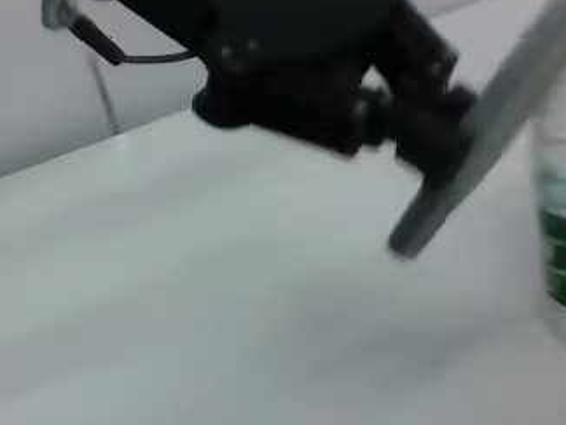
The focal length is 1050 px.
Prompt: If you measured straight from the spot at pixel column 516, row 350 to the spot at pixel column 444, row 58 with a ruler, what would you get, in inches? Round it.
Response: about 7 in

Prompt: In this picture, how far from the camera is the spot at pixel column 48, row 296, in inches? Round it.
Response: about 27 in

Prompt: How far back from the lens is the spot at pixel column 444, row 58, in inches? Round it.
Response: about 17 in

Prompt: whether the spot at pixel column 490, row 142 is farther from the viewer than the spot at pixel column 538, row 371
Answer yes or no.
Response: no

